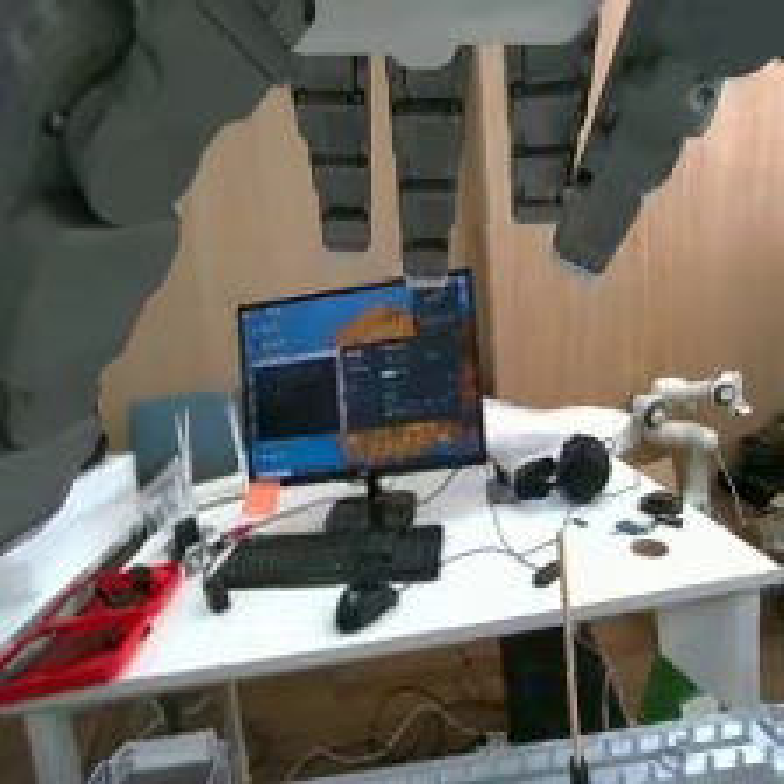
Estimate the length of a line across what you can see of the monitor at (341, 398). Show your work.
Actual size ~ 53.0 cm
Edges: (247, 405), (477, 389)
Apparent size = sqrt((477 - 247)**2 + (405 - 389)**2) = 231 px
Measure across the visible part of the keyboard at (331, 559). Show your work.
Actual size ~ 43.3 cm
Edges: (221, 567), (438, 553)
Apparent size = sqrt((438 - 221)**2 + (567 - 553)**2) = 217 px
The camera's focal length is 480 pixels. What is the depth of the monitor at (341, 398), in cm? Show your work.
Distance from the camera = focal length * actual size / apparent size = 480 * 53.0 / 231 = 110.1 cm
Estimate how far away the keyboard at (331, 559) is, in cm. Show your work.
Distance from the camera = focal length * actual size / apparent size = 480 * 43.3 / 217 = 95.8 cm
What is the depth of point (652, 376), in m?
2.641
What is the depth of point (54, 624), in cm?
82.5
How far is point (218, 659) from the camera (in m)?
0.725
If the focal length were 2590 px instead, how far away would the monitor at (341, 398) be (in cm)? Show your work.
Distance from the camera = focal length * actual size / apparent size = 2590 * 53.0 / 231 = 594.2 cm
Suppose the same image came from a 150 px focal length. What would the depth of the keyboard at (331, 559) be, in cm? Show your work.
Distance from the camera = focal length * actual size / apparent size = 150 * 43.3 / 217 = 29.9 cm
